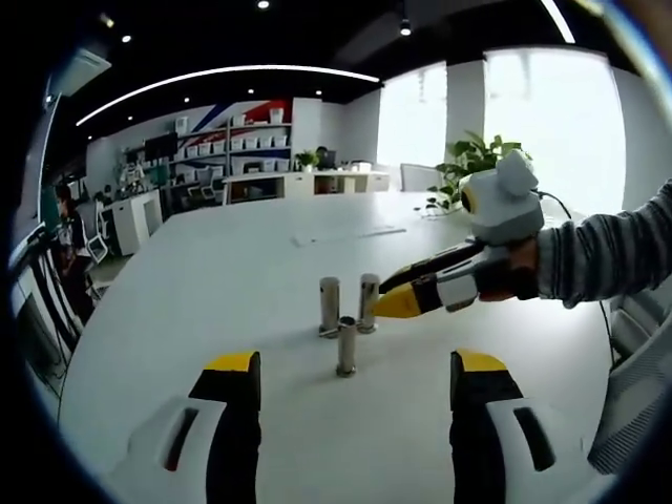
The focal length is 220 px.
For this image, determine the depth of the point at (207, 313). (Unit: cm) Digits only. 24.3
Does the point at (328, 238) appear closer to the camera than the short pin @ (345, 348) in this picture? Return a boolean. False
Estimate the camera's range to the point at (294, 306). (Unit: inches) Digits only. 10.9
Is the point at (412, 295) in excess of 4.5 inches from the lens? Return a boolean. True
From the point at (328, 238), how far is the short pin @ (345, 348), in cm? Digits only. 36.0
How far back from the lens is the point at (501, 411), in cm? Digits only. 4.8
